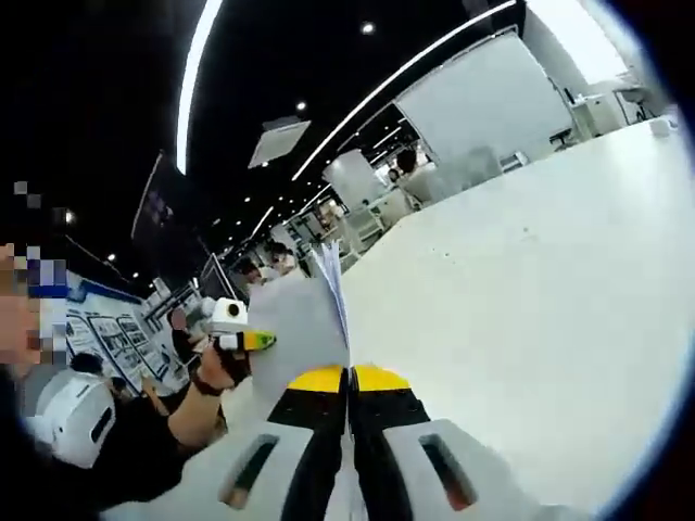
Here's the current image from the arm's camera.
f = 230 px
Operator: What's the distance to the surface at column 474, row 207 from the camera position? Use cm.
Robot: 66.6 centimetres
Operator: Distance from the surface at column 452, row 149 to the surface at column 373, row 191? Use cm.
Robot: 473.3 centimetres
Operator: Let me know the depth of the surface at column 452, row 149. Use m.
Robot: 1.035 metres
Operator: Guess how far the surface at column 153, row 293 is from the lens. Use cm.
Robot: 346.6 centimetres
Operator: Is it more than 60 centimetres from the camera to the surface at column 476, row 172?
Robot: Yes
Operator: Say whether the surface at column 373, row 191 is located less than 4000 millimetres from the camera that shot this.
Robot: No
